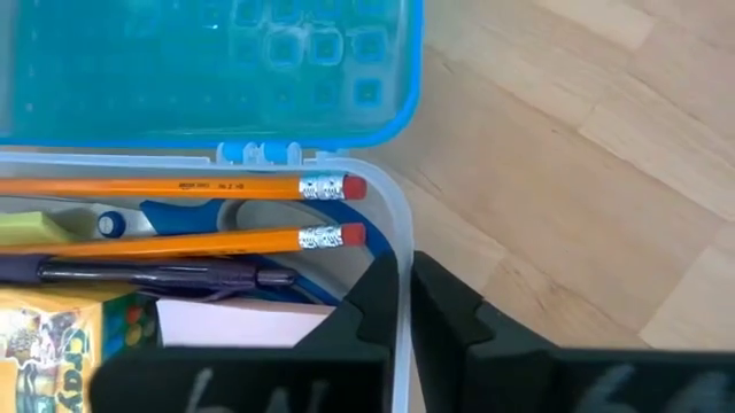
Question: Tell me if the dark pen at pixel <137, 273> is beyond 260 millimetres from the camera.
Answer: No.

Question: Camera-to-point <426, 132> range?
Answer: Roughly 144 millimetres.

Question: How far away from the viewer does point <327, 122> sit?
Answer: Point <327, 122> sits about 140 millimetres away.

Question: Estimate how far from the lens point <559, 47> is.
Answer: The depth is 135 millimetres.

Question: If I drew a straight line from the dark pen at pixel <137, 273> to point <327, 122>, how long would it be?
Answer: Roughly 84 millimetres.

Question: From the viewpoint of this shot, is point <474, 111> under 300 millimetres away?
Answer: Yes.

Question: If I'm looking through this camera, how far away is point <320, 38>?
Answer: It's 142 millimetres away.

